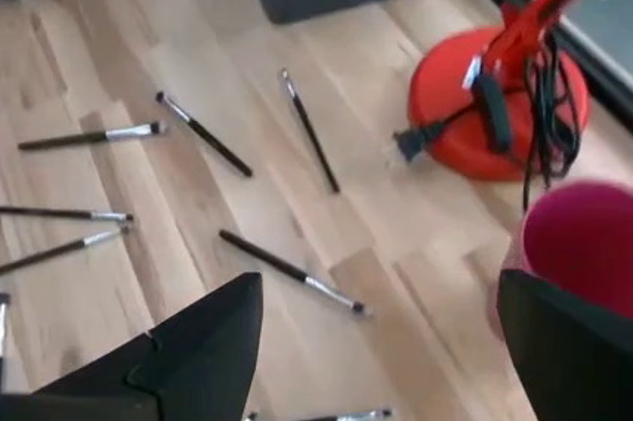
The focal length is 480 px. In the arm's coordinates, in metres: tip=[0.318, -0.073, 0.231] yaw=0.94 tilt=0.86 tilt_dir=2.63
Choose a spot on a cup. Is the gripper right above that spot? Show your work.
Cup: pixel (595, 241)
Where the gripper would land: (406, 403)
Gap right in the image ≈ 0.111 m
Gap up in the image ≈ 0.076 m
Image right, in the arm's axes = (cos(yaw), sin(yaw)) = (cos(0.94), sin(0.94)) = (0.590, 0.808)
Image up, in the arm's axes = (-sin(yaw), cos(yaw)) = (-0.808, 0.590)
Move = gap right · image right + gap up · image up = 0.111 · (0.590, 0.808) + 0.076 · (-0.808, 0.590) = (0.004, 0.135) m
New position = tip + move = (0.318, -0.073) + (0.004, 0.135) = (0.322, 0.062) m
Length of the move = √(0.004² + 0.135²) = 0.135 m
Lined up (within 0.02 m)? 0.135 ≥ 0.02, so no
